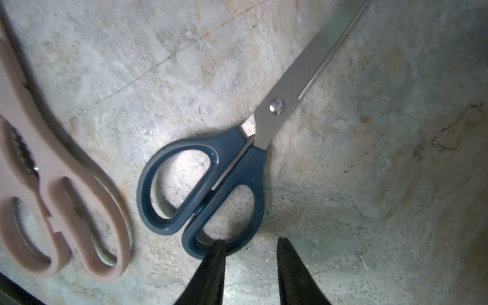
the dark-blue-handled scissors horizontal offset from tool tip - Left by 0.8 cm
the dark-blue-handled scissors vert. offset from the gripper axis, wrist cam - Up by 4.8 cm
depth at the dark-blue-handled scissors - 9.0 cm
